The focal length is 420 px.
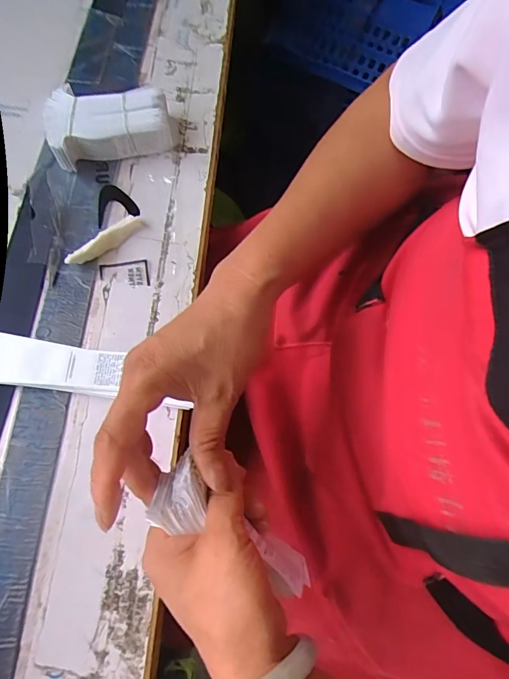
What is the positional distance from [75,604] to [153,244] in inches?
11.49

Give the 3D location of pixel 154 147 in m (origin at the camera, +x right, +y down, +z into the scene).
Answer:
(-0.098, -0.188, 0.413)

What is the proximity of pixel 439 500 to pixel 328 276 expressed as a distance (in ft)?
0.695

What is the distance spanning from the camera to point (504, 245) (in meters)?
0.204

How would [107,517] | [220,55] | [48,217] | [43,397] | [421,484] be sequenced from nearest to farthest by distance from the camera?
[107,517] → [421,484] → [43,397] → [48,217] → [220,55]

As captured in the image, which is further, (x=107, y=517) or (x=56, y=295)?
(x=56, y=295)

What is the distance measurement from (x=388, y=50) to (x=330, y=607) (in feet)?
2.840

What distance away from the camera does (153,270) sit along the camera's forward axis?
0.382 m

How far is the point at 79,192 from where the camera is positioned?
40.2 centimetres

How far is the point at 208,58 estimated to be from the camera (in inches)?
18.32

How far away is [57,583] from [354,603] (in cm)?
21.9

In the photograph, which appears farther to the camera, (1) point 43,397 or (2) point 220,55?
(2) point 220,55

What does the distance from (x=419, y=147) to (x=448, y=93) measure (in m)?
0.053

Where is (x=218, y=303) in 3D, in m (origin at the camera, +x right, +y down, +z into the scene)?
(-0.022, -0.022, 0.254)

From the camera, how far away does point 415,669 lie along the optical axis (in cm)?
33.5

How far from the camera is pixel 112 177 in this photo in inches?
16.08

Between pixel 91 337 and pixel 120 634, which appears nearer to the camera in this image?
pixel 120 634

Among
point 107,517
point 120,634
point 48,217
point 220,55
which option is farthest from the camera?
point 220,55

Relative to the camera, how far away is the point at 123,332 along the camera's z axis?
36.2cm

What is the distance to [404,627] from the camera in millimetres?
318

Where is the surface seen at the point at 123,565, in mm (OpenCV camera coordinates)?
(-95, 164, 307)

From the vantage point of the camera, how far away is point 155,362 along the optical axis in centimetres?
23.2

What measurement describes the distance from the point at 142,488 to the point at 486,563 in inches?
7.69
